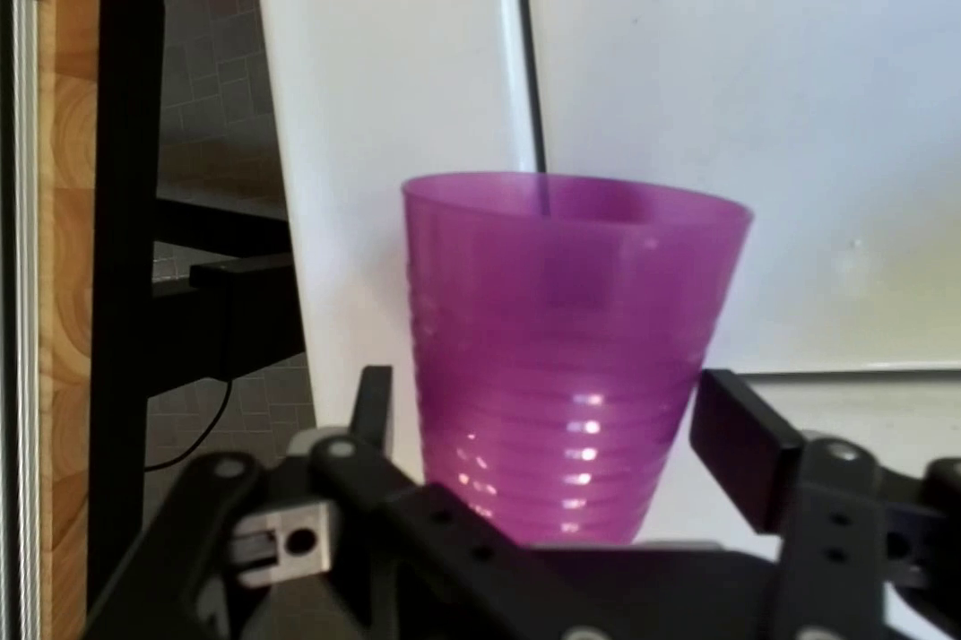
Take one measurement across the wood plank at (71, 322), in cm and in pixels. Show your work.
Actual size ≈ 3.2 cm
Edge pixels: (39, 322), (90, 322)
Apparent size = 90 - 39 = 51 px
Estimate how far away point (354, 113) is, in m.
0.204
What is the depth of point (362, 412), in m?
0.134
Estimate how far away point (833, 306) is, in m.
0.165
